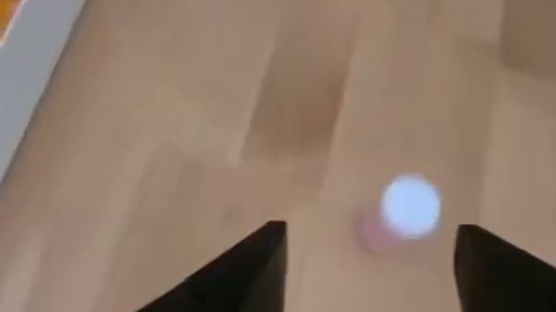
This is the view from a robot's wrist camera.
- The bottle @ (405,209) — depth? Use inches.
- 8.4 in
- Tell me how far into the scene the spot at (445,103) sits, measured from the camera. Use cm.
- 29.8 cm
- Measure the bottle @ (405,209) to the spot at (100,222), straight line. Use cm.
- 15.5 cm
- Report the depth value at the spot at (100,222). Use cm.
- 26.4 cm
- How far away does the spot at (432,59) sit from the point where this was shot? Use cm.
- 30.8 cm
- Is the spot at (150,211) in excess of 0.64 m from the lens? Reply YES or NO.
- NO
